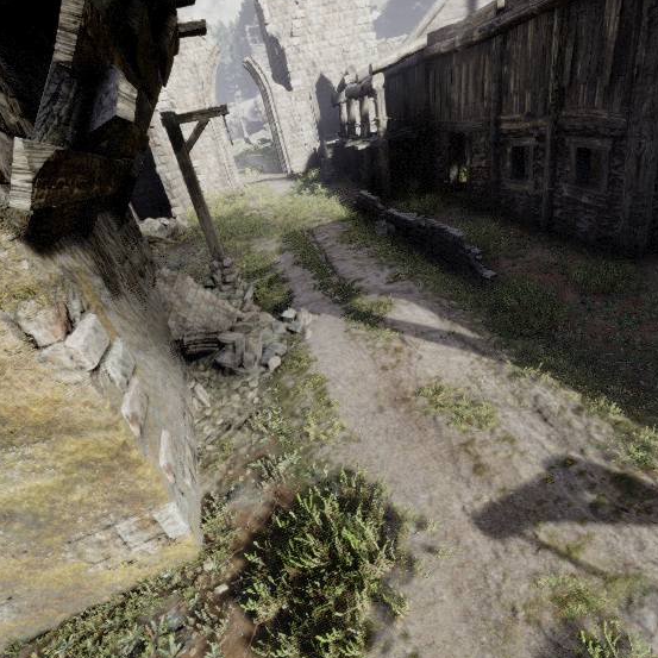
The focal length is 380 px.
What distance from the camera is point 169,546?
4.42m

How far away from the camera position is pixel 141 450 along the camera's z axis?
3943 mm

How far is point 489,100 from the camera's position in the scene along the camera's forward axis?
11.9 m

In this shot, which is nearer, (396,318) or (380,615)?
(380,615)

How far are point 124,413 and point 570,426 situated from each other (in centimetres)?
532

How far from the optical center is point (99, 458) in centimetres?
377

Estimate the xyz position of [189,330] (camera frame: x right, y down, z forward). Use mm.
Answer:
(-2887, 27, 8000)

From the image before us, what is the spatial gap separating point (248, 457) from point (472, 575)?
3.46 metres

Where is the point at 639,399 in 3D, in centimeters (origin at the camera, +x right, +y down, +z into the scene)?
(419, 95, 502)

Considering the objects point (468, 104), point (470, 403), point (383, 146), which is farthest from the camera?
point (383, 146)

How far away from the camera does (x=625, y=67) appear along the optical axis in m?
7.60

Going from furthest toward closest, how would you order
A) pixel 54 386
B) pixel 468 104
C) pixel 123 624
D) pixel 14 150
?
pixel 468 104 → pixel 123 624 → pixel 54 386 → pixel 14 150

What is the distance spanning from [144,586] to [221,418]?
9.05ft

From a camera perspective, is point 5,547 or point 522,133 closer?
point 5,547

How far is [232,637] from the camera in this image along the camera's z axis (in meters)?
3.84

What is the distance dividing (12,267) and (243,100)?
70003 millimetres

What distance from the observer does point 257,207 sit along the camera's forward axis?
19.6 meters

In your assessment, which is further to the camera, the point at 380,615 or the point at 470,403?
the point at 470,403

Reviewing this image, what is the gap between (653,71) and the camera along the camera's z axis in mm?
7077

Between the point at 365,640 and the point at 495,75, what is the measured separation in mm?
13682

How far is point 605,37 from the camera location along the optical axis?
7.87 metres

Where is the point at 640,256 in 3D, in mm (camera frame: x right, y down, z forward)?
(7054, -1640, 8427)

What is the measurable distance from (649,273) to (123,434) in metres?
9.93
